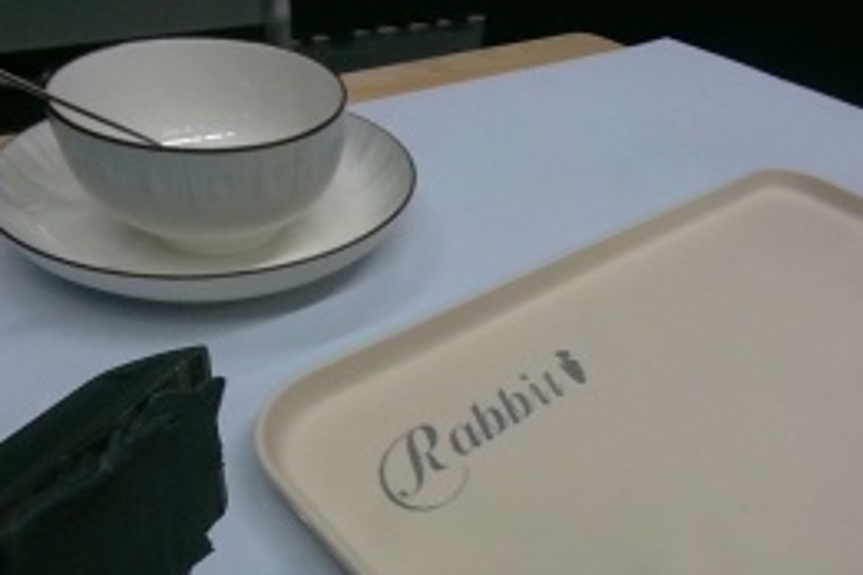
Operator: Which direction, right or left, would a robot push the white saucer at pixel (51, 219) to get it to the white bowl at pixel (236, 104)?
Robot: right
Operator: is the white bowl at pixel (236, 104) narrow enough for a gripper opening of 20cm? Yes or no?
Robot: Yes.
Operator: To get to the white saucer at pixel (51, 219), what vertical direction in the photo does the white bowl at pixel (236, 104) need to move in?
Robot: down
